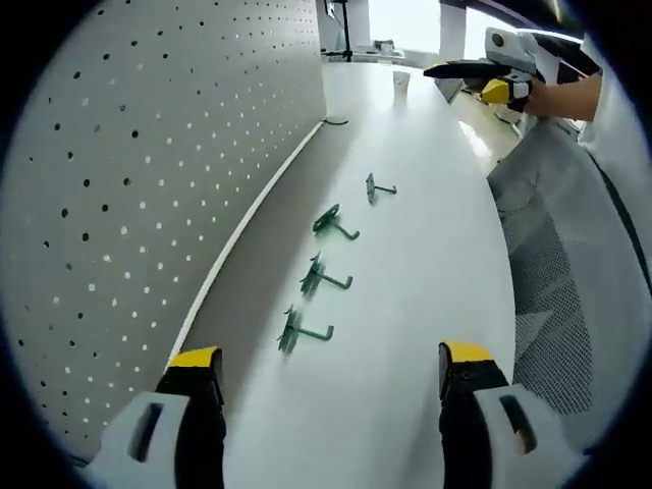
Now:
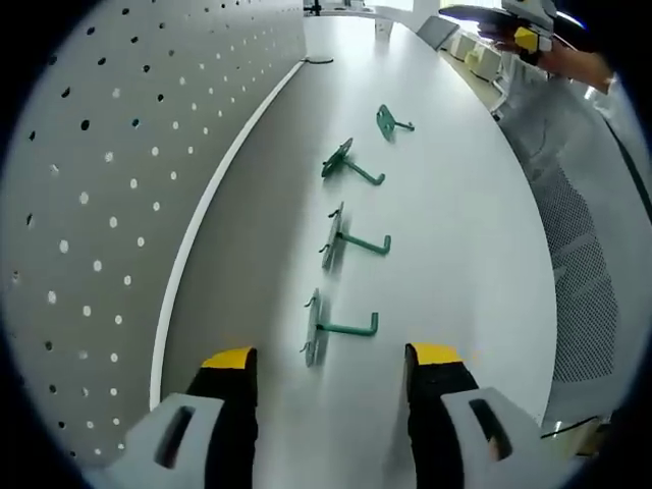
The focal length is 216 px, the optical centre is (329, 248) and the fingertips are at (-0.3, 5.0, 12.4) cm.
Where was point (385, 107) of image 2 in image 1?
[371, 175]
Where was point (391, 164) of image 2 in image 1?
[368, 223]
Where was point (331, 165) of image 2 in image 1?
[321, 223]
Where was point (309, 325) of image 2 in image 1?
[285, 326]
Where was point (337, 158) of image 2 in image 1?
[326, 218]
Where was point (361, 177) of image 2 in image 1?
[341, 233]
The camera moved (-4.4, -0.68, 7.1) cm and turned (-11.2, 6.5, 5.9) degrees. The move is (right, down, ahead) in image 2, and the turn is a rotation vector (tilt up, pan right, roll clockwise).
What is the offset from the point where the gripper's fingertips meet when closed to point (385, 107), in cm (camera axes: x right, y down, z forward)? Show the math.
Match in image 1: (371, 175)
Lens distortion: too large to triangulate
Depth by eye ~ 18.6 cm
Right of the camera ~ 5.9 cm
Down from the camera ~ -14.9 cm
From the fingertips = (right, down, depth) - fingertips = (5.9, -14.9, 18.6) - (-0.3, 5.0, 12.4) = (6.2, -19.9, 6.2) cm
Would the fingertips close on that exact spot? no
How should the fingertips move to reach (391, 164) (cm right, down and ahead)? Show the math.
Match in image 1: (368, 223)
Lens distortion: too large to triangulate
Depth by eye ~ 18.0 cm
Right of the camera ~ 5.7 cm
Down from the camera ~ -7.7 cm
From the fingertips = (right, down, depth) - fingertips = (5.7, -7.7, 18.0) - (-0.3, 5.0, 12.4) = (6.0, -12.7, 5.6) cm
Would the fingertips close on that exact spot? no
